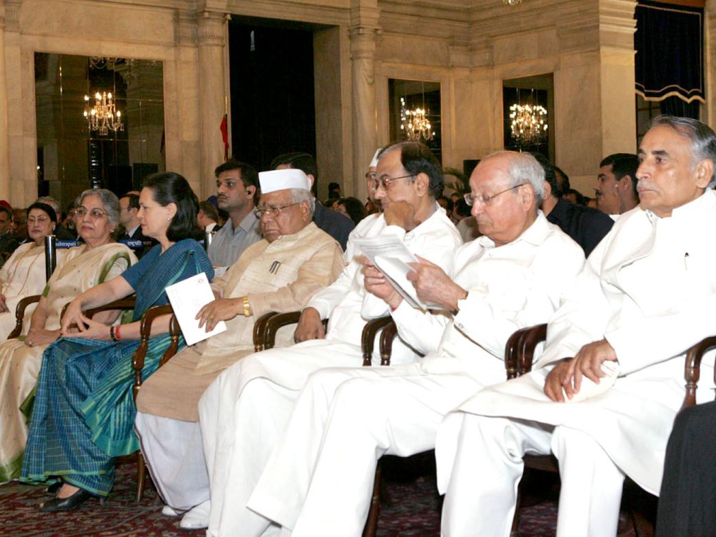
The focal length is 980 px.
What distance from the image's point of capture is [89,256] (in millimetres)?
5520

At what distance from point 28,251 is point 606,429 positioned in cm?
505

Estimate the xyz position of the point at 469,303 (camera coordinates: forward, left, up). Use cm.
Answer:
(339, -39, -12)

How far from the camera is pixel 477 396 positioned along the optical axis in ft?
10.1

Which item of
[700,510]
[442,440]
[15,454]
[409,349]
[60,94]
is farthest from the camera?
[60,94]

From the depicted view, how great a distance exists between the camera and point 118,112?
1320 centimetres

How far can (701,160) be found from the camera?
331cm

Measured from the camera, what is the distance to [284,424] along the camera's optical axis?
3906mm

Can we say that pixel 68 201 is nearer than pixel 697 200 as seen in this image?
No

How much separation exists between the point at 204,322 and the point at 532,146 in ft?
41.6

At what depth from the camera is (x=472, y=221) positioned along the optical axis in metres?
6.09

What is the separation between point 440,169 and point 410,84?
1207 centimetres

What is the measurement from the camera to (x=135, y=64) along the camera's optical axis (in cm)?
1311

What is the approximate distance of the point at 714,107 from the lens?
1770cm

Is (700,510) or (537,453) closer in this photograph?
(700,510)

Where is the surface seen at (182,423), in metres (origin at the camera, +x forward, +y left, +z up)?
(4.53, 0.81, -0.72)

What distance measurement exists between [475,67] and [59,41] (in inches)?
284

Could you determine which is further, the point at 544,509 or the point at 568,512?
the point at 544,509

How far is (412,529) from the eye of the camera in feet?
13.4

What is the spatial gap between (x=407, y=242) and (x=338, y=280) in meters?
0.55

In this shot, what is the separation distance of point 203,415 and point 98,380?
0.92 m

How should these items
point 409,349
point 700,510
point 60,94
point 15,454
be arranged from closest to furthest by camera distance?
1. point 700,510
2. point 409,349
3. point 15,454
4. point 60,94

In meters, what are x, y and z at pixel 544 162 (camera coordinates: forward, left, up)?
(5.05, -0.96, 0.55)
